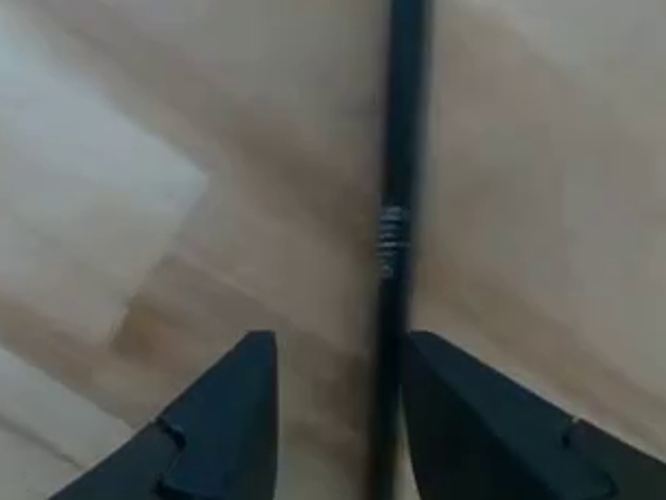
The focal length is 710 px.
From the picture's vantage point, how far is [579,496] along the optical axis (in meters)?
0.062

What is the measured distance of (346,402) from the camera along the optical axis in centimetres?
11.8

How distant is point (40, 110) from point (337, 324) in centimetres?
5.9

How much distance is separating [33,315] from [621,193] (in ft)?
0.318

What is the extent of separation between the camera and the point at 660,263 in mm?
117

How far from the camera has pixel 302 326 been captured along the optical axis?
0.380 ft

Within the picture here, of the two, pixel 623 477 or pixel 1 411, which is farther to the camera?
pixel 1 411

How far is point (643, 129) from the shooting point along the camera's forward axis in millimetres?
115

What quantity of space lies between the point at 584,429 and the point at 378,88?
0.196 ft

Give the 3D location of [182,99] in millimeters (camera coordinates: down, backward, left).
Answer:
(-24, -111, 24)

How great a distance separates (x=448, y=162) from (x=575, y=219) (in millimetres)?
22

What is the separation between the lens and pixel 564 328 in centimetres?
11.8

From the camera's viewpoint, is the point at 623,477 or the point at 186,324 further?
the point at 186,324

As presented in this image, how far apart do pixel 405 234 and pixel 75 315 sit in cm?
5.5

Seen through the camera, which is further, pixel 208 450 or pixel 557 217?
pixel 557 217

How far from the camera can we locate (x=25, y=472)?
11.6cm

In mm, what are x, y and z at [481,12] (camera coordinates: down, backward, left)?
(-37, -112, -23)

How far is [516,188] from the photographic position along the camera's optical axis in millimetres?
115

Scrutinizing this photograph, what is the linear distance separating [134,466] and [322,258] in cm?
5.7

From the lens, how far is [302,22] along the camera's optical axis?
0.362 feet

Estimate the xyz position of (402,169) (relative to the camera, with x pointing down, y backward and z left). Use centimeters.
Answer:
(-1.3, -11.1, -1.1)
